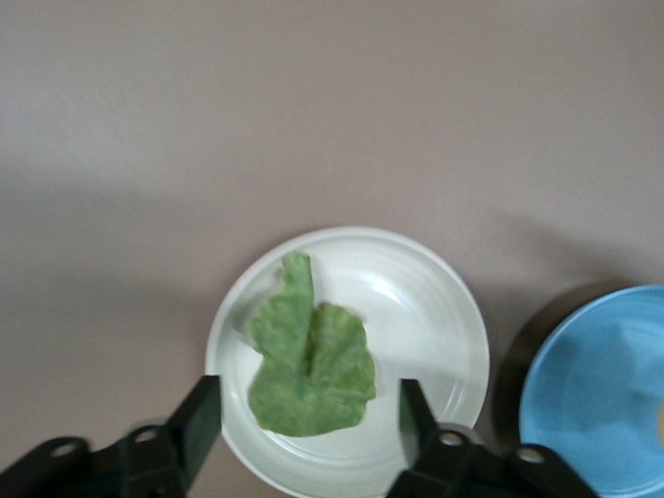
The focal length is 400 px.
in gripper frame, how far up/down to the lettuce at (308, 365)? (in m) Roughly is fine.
0.03 metres down
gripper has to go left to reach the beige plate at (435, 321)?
no
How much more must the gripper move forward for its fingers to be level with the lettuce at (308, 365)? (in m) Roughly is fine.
approximately 0.11 metres
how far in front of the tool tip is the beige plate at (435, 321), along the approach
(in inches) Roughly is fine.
approximately 5 inches
